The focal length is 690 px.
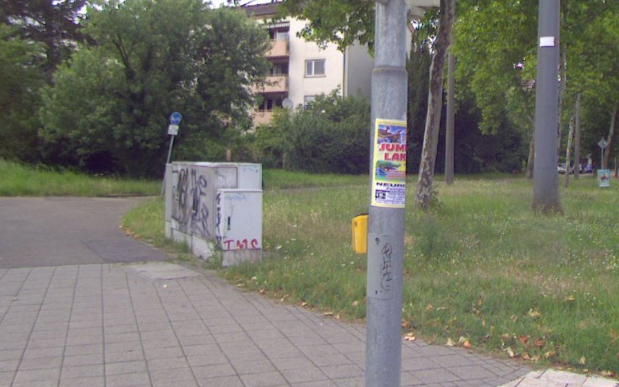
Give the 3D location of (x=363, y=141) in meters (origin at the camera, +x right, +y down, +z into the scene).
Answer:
(3.43, -3.18, 43.33)

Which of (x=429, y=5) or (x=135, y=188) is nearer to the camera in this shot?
(x=429, y=5)

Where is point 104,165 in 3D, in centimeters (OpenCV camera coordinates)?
(-1028, -138, 3526)

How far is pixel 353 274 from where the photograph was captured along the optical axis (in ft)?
25.5

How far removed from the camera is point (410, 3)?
12.2 ft

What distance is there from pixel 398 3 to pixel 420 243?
6.31 m

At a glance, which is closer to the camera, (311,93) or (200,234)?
(200,234)

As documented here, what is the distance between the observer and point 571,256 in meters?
8.85

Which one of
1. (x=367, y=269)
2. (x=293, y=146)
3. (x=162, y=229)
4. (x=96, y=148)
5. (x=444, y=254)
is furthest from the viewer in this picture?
(x=293, y=146)

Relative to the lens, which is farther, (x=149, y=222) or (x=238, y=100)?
(x=238, y=100)

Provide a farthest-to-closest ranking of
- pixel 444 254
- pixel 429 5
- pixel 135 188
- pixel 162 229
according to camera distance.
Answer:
pixel 135 188
pixel 162 229
pixel 444 254
pixel 429 5

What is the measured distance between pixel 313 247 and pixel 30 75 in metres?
29.6

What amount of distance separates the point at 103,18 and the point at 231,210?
1922 centimetres

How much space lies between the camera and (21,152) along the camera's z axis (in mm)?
33274

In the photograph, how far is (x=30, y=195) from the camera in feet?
76.1

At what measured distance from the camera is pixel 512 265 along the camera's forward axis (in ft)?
27.4

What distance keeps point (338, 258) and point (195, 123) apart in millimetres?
22007

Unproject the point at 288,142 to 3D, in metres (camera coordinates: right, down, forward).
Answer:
(-1.23, -3.00, 41.60)

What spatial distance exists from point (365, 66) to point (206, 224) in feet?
149

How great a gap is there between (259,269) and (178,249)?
2.99m

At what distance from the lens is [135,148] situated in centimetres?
3103

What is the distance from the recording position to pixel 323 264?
8.96 metres

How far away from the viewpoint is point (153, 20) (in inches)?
1108
